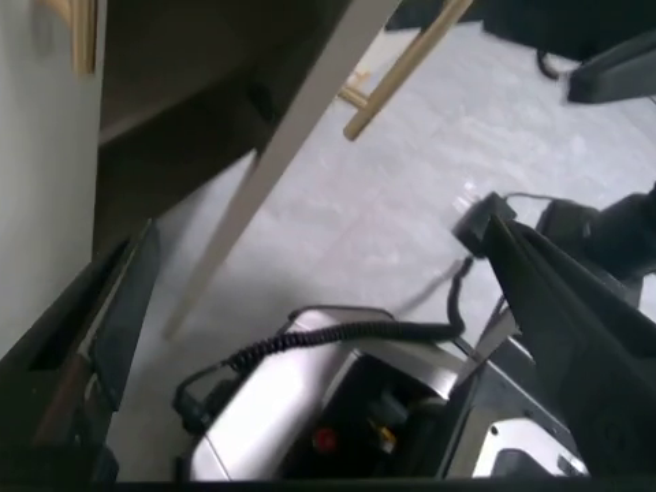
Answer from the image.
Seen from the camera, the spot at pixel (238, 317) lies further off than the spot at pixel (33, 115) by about 59.4 centimetres.
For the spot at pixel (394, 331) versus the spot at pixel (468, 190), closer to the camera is the spot at pixel (394, 331).
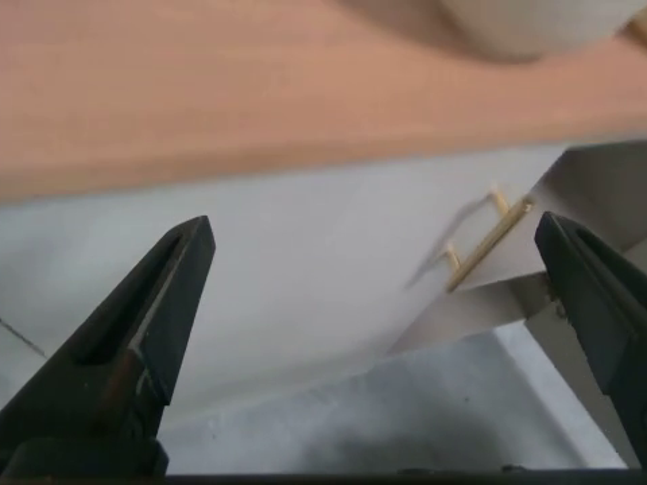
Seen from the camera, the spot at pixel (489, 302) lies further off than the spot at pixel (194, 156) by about 76.4 centimetres.
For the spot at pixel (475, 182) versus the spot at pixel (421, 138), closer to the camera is the spot at pixel (421, 138).
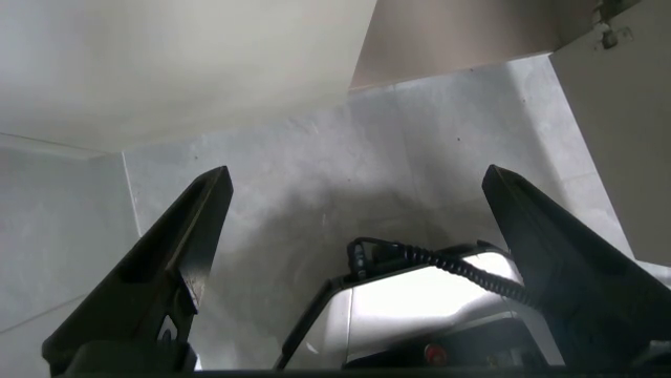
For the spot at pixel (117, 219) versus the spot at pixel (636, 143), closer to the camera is the spot at pixel (636, 143).
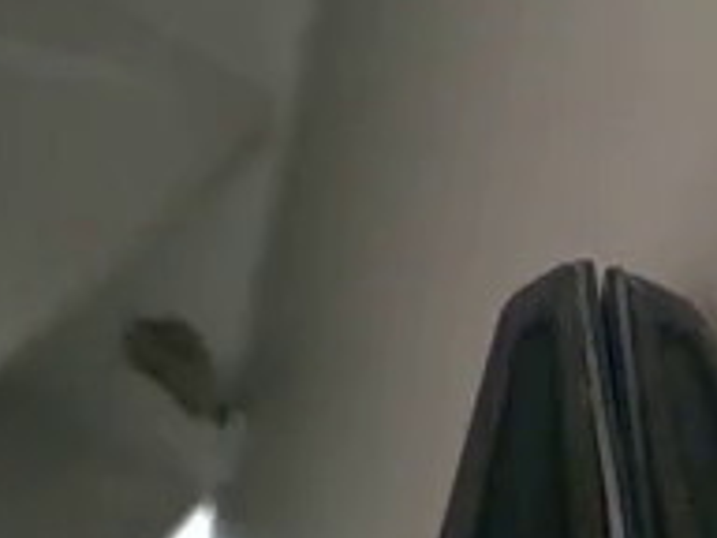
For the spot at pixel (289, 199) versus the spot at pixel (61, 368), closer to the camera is the spot at pixel (289, 199).
